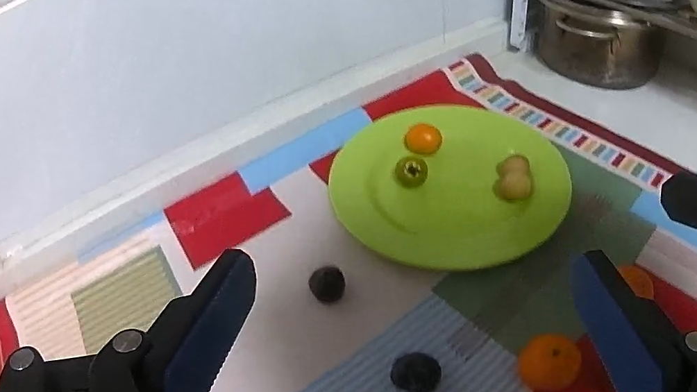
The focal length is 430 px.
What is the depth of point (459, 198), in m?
0.38
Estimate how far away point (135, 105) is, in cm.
31.7
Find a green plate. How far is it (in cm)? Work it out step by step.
Position in the image: (443, 225)
Edges: (329, 188), (570, 188)
Size in the image = 570 - 329 = 241 px
Real size: about 21.7 cm
Depth = focal length * real size / size in the image = 430 * 21.7 / 241 = 38.7 cm
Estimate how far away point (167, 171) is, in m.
0.35
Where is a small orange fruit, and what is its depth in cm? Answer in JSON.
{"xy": [550, 359], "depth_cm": 22.0}
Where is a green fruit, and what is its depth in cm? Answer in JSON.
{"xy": [412, 171], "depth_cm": 38.6}
